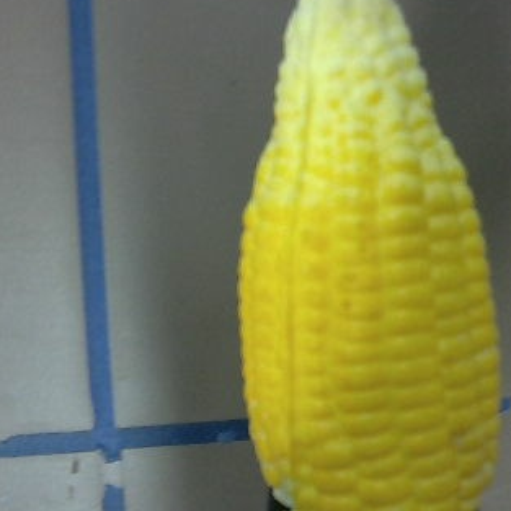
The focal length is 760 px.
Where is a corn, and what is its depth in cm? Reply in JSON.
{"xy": [368, 317], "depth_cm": 12.0}
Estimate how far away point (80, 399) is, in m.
0.36
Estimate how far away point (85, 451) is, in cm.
36.1
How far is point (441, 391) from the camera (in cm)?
12.3
